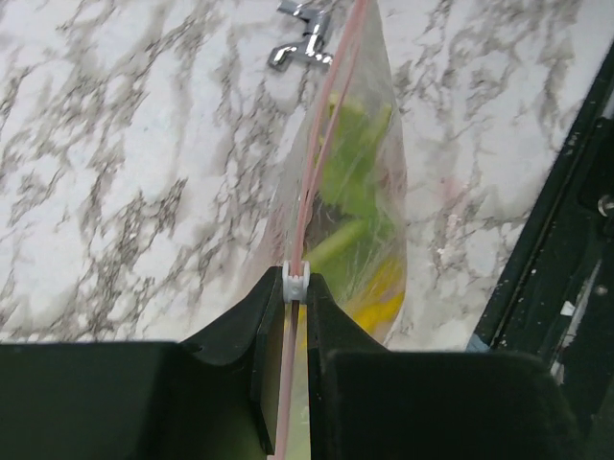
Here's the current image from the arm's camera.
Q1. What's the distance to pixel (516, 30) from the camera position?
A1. 18.2 in

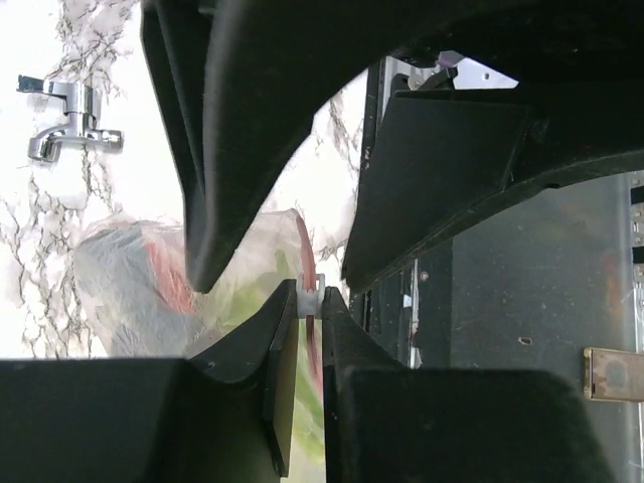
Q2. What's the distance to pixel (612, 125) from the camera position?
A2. 3.3 in

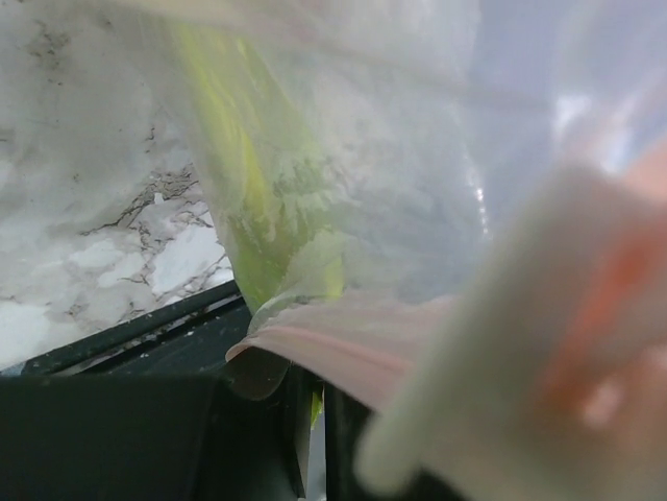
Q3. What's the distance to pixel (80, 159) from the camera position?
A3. 7.2 in

